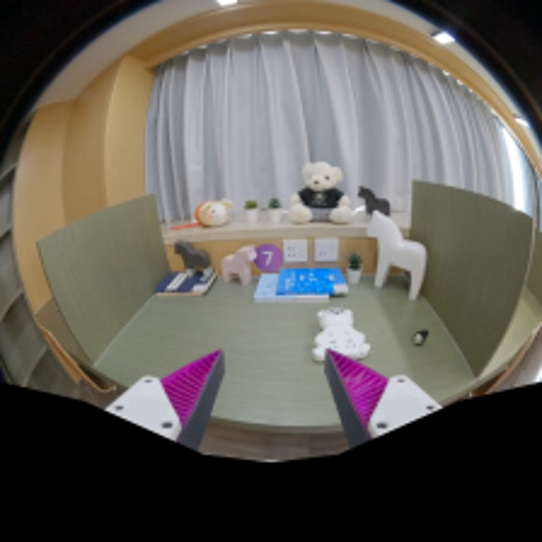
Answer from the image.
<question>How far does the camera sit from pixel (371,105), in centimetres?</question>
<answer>The camera is 85.8 cm from pixel (371,105).</answer>
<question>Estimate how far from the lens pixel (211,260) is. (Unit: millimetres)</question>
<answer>I'd estimate 854 mm.</answer>
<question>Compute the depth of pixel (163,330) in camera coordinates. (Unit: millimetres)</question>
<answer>Pixel (163,330) sits about 571 mm away.</answer>
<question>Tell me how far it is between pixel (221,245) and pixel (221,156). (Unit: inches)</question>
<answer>Estimated: 21.6 in.</answer>
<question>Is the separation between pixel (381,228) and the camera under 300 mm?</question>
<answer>no</answer>
